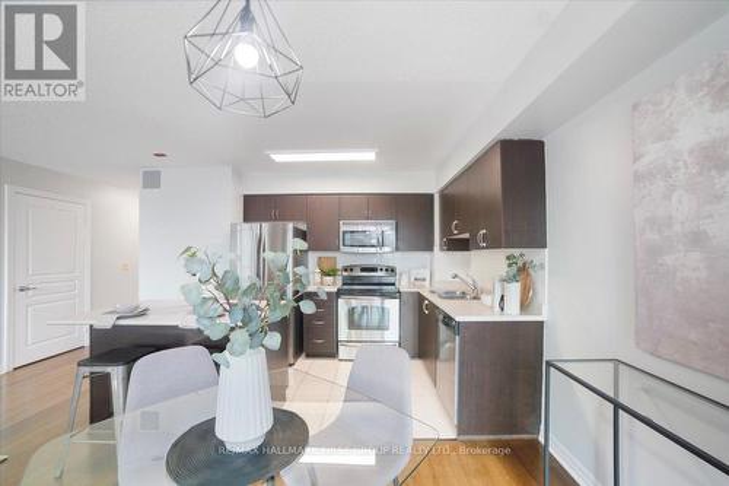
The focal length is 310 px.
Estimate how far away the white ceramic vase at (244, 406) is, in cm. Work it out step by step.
Endpoints: (248, 350), (247, 451)
Actual size ≈ 32.4 cm
Apparent size = √((248 - 247)² + (451 - 350)²) = 101 px
Distance from the camera = focal length × actual size / apparent size = 310 × 32.4 / 101 = 99.4 cm
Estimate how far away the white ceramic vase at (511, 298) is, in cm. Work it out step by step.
Endpoints: (512, 281), (512, 315)
Actual size ≈ 24.5 cm
Apparent size = 315 - 281 = 34 px
Distance from the camera = focal length × actual size / apparent size = 310 × 24.5 / 34 = 223.4 cm
